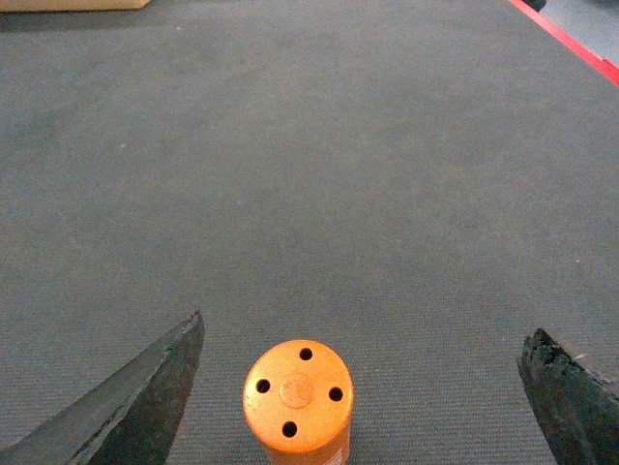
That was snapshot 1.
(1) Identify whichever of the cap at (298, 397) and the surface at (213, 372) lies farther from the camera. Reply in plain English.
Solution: I'd go with the surface at (213, 372).
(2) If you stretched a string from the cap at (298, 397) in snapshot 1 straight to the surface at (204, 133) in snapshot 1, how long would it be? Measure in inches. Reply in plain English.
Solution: I get 15.2 in.
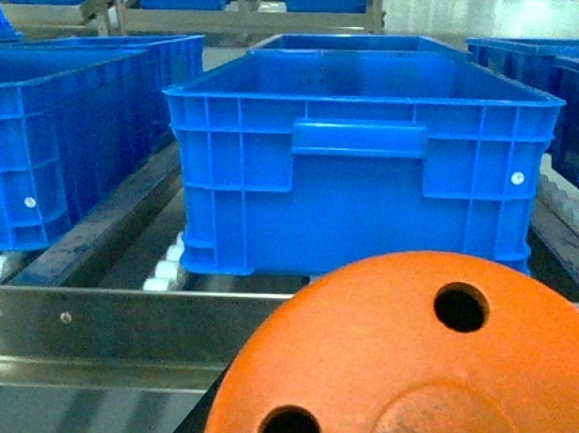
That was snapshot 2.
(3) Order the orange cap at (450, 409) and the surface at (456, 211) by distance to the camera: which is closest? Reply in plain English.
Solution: Pretty sure it's the orange cap at (450, 409).
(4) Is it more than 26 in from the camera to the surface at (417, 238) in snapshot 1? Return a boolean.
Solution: false
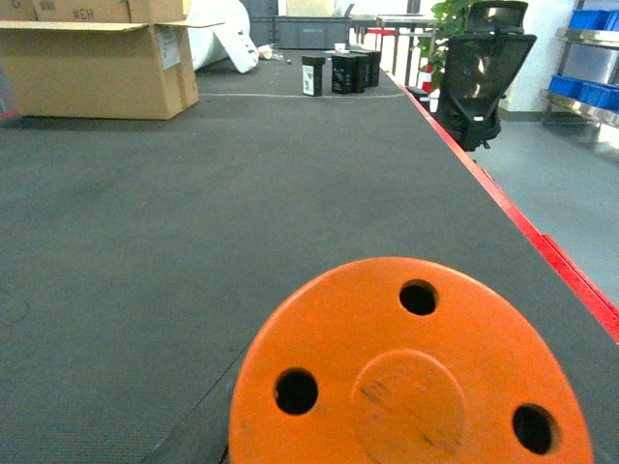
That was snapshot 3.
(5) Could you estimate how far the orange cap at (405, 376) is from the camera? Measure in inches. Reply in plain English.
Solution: About 2.8 in.
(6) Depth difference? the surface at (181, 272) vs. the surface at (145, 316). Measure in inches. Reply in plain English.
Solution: The gap is 2.8 in.
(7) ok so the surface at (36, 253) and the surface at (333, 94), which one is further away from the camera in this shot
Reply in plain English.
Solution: The surface at (333, 94) sits farther back.
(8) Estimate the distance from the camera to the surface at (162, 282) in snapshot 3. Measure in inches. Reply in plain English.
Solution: It's 19.0 in away.
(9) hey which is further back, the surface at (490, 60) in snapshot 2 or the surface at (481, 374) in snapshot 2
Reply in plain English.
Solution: Probably the surface at (490, 60) in snapshot 2.
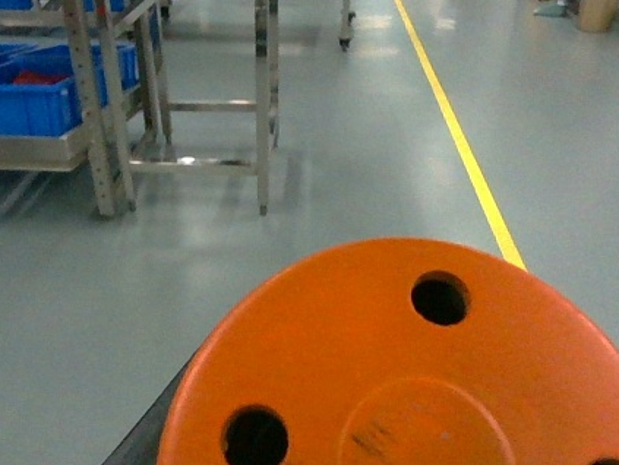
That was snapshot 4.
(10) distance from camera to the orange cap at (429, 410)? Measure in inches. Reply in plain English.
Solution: I'd say 3.1 in.
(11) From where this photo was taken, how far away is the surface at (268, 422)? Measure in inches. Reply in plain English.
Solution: The depth is 3.2 in.
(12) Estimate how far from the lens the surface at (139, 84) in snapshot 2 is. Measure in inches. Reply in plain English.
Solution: I'd estimate 32.6 in.
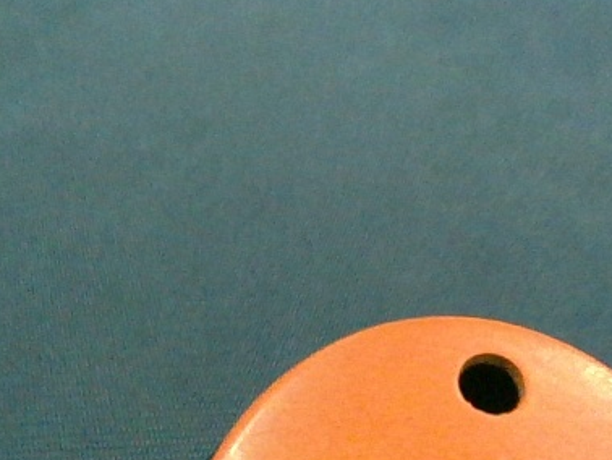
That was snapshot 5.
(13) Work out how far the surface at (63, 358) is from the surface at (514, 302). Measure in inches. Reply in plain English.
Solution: That's roughly 7.1 in.
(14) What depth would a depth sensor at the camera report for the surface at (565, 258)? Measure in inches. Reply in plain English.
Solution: That's 11.1 in.
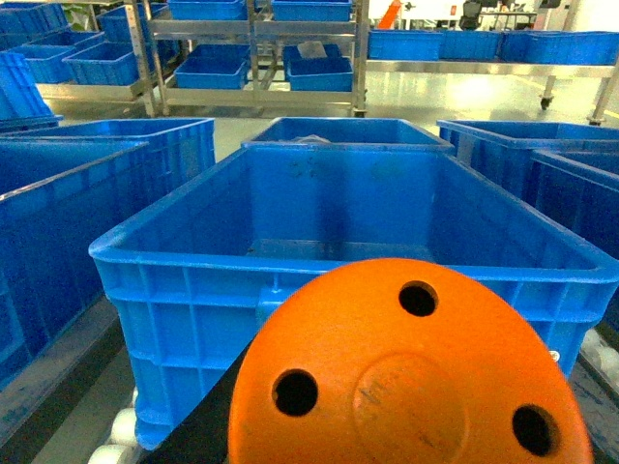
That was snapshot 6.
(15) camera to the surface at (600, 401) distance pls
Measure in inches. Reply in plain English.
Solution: Approximately 12.7 in.
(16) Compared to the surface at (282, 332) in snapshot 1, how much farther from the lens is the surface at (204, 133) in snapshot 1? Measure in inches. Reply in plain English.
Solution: Depth difference is 7.7 in.
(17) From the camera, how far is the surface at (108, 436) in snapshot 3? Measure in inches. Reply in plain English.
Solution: Its depth is about 12.3 in.
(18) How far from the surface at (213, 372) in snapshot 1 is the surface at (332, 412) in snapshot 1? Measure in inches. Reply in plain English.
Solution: I get 4.9 in.
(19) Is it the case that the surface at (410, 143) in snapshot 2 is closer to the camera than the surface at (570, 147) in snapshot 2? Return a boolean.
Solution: true
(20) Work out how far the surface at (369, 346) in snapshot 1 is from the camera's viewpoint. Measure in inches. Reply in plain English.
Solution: Depth: 10.1 in.
